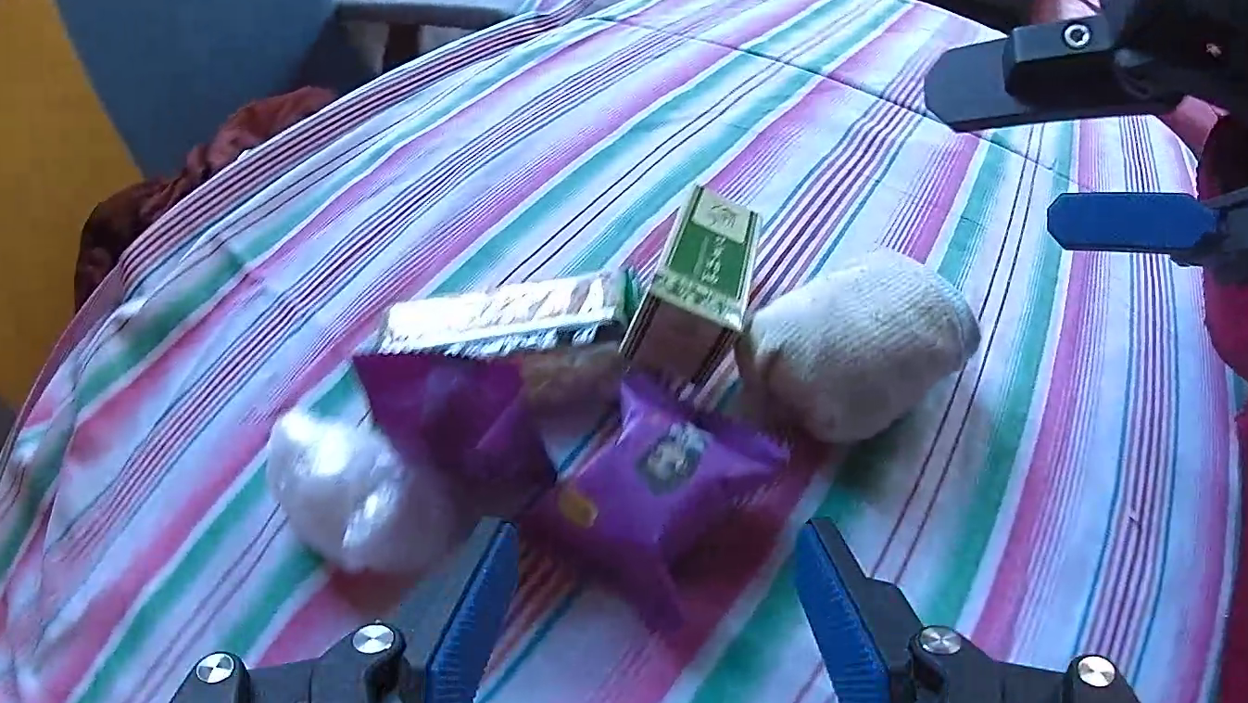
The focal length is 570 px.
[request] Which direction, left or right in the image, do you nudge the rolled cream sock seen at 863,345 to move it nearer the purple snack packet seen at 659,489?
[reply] left
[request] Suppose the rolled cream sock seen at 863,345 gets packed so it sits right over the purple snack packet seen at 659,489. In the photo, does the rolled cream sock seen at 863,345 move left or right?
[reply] left
